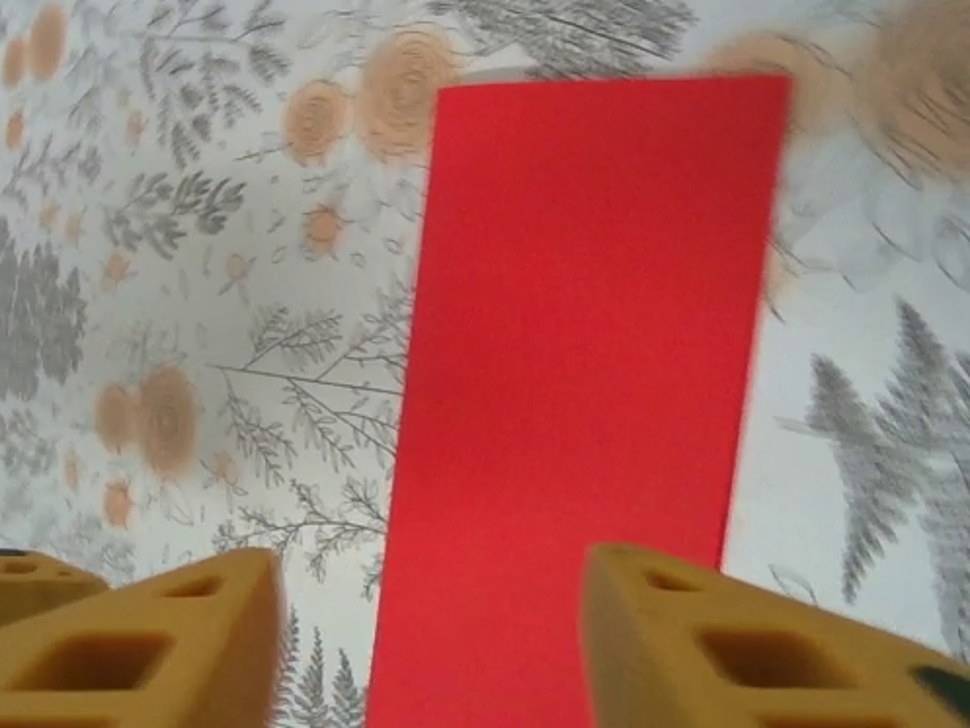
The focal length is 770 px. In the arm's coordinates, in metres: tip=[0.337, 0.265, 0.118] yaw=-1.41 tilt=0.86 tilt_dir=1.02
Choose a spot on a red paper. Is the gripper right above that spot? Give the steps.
Red paper: pixel (598, 223)
Going straight down, the gripper lands at: (738, 476)
Offset right in the picture: about -0.033 m
Offset up in the picture: about 0.060 m
Picture right, in the arm's axes = (cos(yaw), sin(yaw)) = (cos(-1.41), sin(-1.41)) = (0.160, -0.987)
Picture up, in the arm's axes = (-sin(yaw), cos(yaw)) = (0.987, 0.160)
Move = offset right * picture right + offset up * picture up = -0.033 * (0.160, -0.987) + 0.060 * (0.987, 0.160) = (0.054, 0.042) m
New position = tip + move = (0.337, 0.265) + (0.054, 0.042) = (0.391, 0.307) m
Distance to move = sqrt(0.054^2 + 0.042^2) = 0.068 m
Lined up (within 0.02 m)? 0.068 >= 0.02, so no
